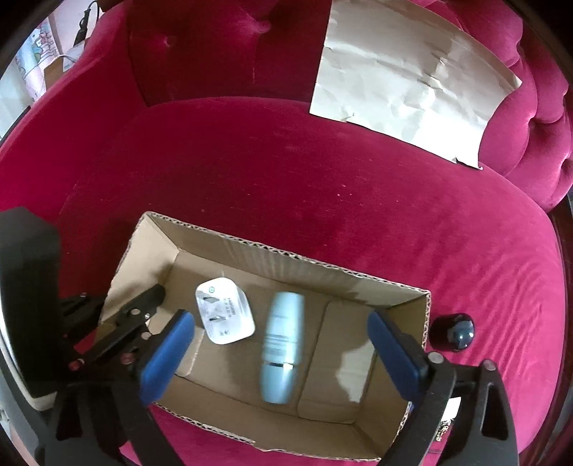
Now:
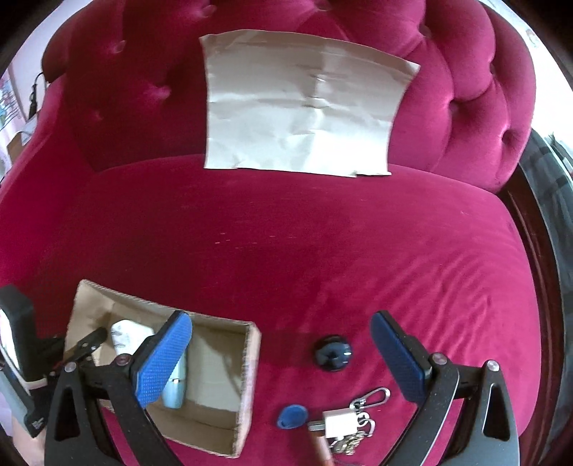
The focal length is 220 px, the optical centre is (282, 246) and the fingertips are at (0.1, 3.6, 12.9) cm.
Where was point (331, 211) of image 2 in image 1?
[443, 190]
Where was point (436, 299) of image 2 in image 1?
[513, 296]
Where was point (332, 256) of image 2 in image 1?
[448, 234]
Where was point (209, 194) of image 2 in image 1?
[321, 141]
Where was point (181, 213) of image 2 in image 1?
[287, 154]
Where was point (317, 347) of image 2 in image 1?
[447, 325]
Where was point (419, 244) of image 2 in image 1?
[505, 242]
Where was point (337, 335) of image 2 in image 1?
[460, 314]
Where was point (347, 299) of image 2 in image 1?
[459, 280]
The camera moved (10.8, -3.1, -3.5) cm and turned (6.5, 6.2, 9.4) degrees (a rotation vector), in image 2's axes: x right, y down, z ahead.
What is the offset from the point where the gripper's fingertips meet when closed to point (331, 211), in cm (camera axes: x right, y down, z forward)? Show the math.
Match in image 1: (443, 190)
Lens distortion: too large to triangulate
Depth ≈ 28.4 cm
Right of the camera ≈ 6.4 cm
Down from the camera ≈ -4.7 cm
From the fingertips = (right, down, depth) − fingertips = (6.4, -4.7, 28.4) − (0.1, 3.6, 12.9) = (6.3, -8.3, 15.5) cm
Would closing now pinch that exact spot? no
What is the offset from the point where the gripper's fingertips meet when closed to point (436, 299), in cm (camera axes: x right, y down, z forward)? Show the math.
Match in image 1: (513, 296)
Lens distortion: too large to triangulate
Depth ≈ 23.3 cm
Right of the camera ≈ 20.4 cm
Down from the camera ≈ 7.0 cm
From the fingertips = (right, down, depth) − fingertips = (20.4, 7.0, 23.3) − (0.1, 3.6, 12.9) = (20.3, 3.4, 10.4) cm
Would closing now pinch that exact spot? no
